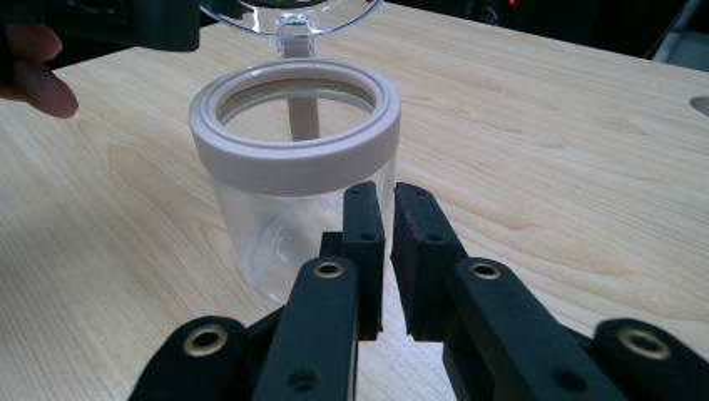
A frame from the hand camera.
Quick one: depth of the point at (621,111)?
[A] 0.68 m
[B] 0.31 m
B
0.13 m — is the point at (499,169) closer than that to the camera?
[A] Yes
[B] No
B
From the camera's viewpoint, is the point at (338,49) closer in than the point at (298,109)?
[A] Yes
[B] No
B
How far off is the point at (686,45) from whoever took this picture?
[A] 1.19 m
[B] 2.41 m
A
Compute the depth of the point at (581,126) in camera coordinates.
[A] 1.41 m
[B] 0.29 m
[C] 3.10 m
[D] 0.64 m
B
